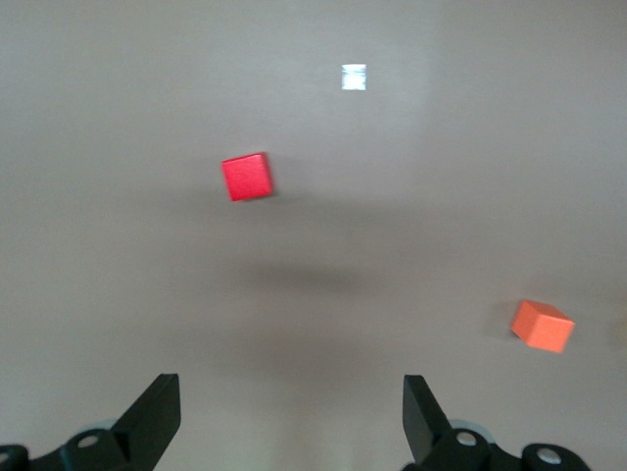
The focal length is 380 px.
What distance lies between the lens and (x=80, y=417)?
1.972 feet

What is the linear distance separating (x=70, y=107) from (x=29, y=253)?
21.4 centimetres

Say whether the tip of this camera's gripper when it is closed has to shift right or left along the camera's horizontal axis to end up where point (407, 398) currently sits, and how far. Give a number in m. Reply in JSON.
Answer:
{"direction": "right", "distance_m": 0.045}

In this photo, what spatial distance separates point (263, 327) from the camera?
55.9 cm

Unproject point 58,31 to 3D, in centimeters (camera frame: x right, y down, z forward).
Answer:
(-31.0, -24.9, 45.3)

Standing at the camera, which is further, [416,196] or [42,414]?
[42,414]

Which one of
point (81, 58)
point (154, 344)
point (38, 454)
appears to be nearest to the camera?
point (81, 58)

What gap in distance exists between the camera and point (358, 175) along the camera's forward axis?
1.642ft

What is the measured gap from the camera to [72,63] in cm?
46.2

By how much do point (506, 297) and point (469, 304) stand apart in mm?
53

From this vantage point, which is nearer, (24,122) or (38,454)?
(24,122)

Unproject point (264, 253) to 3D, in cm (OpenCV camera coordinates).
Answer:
(-7.3, 1.9, 52.9)

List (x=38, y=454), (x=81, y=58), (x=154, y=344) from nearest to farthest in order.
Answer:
1. (x=81, y=58)
2. (x=154, y=344)
3. (x=38, y=454)

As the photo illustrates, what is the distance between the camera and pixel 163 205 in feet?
1.673

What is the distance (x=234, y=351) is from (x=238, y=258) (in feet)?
0.485

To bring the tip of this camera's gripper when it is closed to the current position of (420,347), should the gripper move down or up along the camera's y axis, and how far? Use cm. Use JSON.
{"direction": "down", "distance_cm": 10.0}

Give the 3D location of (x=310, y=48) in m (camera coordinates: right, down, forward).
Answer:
(-0.008, -0.232, 0.459)

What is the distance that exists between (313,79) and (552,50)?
0.294m

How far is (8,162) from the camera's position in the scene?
0.494 meters

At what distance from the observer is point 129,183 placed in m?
0.502

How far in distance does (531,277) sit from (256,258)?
1.289 ft

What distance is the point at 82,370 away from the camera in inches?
22.75

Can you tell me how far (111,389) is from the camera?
0.587 meters

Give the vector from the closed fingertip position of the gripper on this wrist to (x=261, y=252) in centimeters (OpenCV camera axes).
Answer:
(-6.7, -4.4, 36.4)

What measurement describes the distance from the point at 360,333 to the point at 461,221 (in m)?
0.216

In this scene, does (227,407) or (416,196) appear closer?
(416,196)

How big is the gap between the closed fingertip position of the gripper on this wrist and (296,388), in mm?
455
